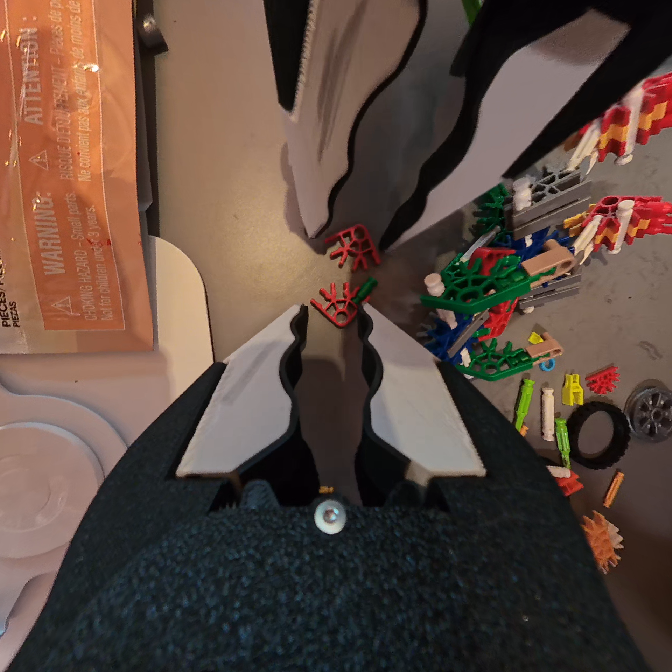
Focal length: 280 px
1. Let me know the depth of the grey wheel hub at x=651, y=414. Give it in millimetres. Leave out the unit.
191
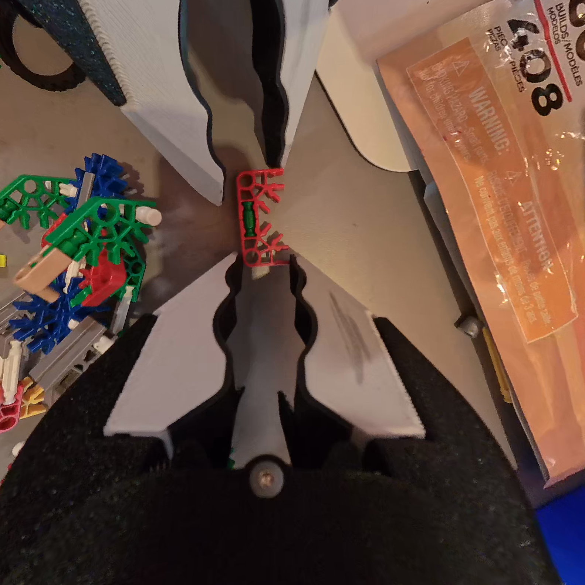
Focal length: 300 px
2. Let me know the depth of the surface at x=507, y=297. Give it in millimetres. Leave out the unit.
157
